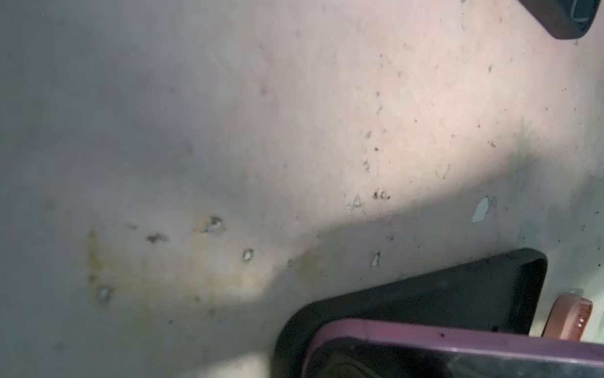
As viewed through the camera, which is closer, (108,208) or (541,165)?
(108,208)

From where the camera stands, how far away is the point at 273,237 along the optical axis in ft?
0.28

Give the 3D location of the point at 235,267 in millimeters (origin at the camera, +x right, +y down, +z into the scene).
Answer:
(-15, 18, 81)

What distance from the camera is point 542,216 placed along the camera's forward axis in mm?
165

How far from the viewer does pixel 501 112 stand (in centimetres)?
12.3

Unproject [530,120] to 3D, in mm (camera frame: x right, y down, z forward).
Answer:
(101, -28, 136)

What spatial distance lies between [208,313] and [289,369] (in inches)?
1.04

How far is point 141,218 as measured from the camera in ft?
0.23

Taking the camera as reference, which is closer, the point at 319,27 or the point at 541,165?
the point at 319,27

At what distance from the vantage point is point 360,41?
8.6cm

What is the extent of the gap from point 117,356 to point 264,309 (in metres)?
0.03

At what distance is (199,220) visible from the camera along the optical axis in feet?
0.25

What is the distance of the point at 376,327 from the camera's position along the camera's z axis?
0.270ft

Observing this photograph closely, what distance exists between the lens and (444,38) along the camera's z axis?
3.93 inches

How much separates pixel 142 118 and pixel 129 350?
0.04 m

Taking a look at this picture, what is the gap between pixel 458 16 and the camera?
0.10m

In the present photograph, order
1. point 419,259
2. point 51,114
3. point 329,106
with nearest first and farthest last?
1. point 51,114
2. point 329,106
3. point 419,259

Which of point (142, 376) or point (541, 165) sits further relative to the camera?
point (541, 165)

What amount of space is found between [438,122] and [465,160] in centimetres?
2.3

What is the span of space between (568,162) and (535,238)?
0.146 feet

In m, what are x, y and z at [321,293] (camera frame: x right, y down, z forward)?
(0.006, 0.029, 0.095)

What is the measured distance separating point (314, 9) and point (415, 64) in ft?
0.11

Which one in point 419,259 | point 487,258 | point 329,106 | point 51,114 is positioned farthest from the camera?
point 487,258
